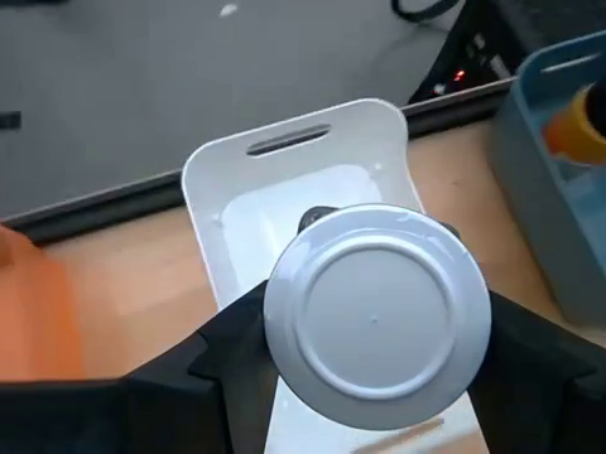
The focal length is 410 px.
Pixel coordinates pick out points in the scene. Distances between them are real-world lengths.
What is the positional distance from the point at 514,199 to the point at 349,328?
0.911 ft

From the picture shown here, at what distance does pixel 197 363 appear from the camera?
0.063 m

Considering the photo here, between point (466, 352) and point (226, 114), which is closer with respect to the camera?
point (466, 352)

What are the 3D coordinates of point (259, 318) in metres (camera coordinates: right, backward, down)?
(-0.009, -0.082, 0.018)

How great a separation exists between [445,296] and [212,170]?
0.205 meters

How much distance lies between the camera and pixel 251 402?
7.6 centimetres

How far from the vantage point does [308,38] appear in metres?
1.222

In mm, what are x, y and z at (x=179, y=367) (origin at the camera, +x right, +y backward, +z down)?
(-19, -62, 21)

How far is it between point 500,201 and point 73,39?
130.2 cm

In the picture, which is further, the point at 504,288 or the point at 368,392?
the point at 504,288

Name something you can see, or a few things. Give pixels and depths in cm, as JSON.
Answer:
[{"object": "white-lidded spice jar", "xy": [375, 314], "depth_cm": 7.8}, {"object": "white bin", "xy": [292, 150], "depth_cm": 27.1}]

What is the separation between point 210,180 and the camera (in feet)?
0.865

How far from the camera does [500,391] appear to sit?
0.072 meters

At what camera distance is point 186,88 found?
3.817 ft

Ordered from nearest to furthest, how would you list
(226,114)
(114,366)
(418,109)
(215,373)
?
(215,373) → (114,366) → (418,109) → (226,114)

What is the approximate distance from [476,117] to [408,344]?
12.12 inches

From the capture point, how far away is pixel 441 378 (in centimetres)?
7.6

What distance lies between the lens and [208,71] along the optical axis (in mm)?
1175
